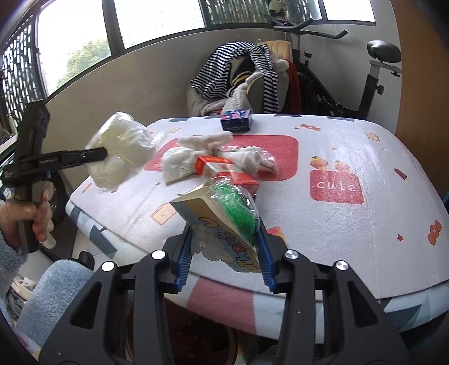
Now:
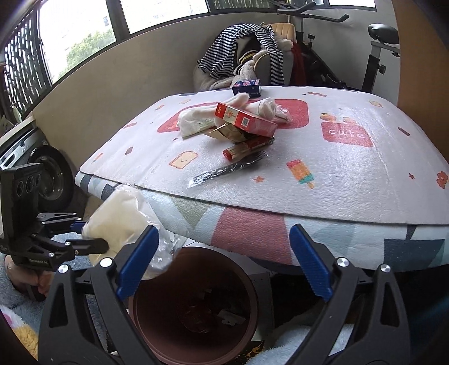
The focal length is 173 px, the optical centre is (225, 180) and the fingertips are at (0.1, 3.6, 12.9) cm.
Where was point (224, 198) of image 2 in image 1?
[198, 267]
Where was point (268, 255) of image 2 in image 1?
[236, 325]
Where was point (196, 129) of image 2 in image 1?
[179, 175]
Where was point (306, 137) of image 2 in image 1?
[291, 193]
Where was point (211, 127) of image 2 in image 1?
[193, 173]
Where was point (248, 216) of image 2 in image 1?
[219, 290]
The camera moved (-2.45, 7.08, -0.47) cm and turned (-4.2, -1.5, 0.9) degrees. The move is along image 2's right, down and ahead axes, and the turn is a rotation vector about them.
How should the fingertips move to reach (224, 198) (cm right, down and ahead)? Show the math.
Same point in image 1: (198, 267)
Lens distortion: too large to triangulate
Depth ≈ 20.1 cm
Right of the camera = (x − centre x) × depth ÷ focal length = (224 − 225) × 20.1 ÷ 173 = -0.1 cm
Down from the camera = (y − centre y) × depth ÷ focal length = (198 − 180) × 20.1 ÷ 173 = 2.1 cm
From the fingertips = (right, down, depth) − fingertips = (-0.1, 2.1, 20.1) − (0.1, 3.6, 12.9) = (-0.2, -1.5, 7.2) cm
Is that point where the fingertips would close? no
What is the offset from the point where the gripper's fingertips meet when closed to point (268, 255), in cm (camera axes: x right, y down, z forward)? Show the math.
Same point in image 1: (236, 325)
Lens distortion: too large to triangulate
Depth ≈ 15.0 cm
Right of the camera ≈ 4.2 cm
Down from the camera ≈ 7.2 cm
From the fingertips = (right, down, depth) − fingertips = (4.2, 7.2, 15.0) − (0.1, 3.6, 12.9) = (4.1, 3.6, 2.1) cm
Is that point where the fingertips would close? no
